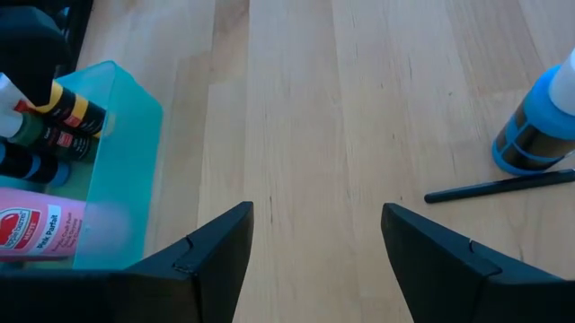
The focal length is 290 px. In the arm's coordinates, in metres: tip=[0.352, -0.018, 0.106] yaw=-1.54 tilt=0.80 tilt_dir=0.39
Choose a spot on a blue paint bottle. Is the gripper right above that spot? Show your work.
Blue paint bottle: at (534, 143)
Going straight down, the gripper lands at: (360, 247)
Offset right in the image ≈ 0.099 m
Offset up in the image ≈ 0.041 m
Image right, in the arm's axes = (cos(yaw), sin(yaw)) = (cos(-1.54), sin(-1.54)) = (0.031, -1.000)
Image up, in the arm's axes = (-sin(yaw), cos(yaw)) = (1.000, 0.031)
Move = offset right × image right + offset up × image up = 0.099 × (0.031, -1.000) + 0.041 × (1.000, 0.031) = (0.044, -0.098) m
New position = tip + move = (0.352, -0.018) + (0.044, -0.098) = (0.396, -0.116) m
Length of the move = √(0.044² + (-0.098)²) = 0.107 m
Lined up (within 0.02 m)? 0.107 ≥ 0.02, so no
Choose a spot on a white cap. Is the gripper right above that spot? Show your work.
White cap: at (11, 117)
Going straight down, the gripper lands at: (360, 247)
Offset right in the image ≈ -0.319 m
Offset up in the image ≈ 0.130 m
Image right, in the arm's axes = (cos(yaw), sin(yaw)) = (cos(-1.54), sin(-1.54)) = (0.031, -1.000)
Image up, in the arm's axes = (-sin(yaw), cos(yaw)) = (1.000, 0.031)
Move = offset right × image right + offset up × image up = -0.319 × (0.031, -1.000) + 0.130 × (1.000, 0.031) = (0.120, 0.323) m
New position = tip + move = (0.352, -0.018) + (0.120, 0.323) = (0.472, 0.305) m
Length of the move = √(0.120² + 0.323²) = 0.345 m
Lined up (within 0.02 m)? 0.345 ≥ 0.02, so no
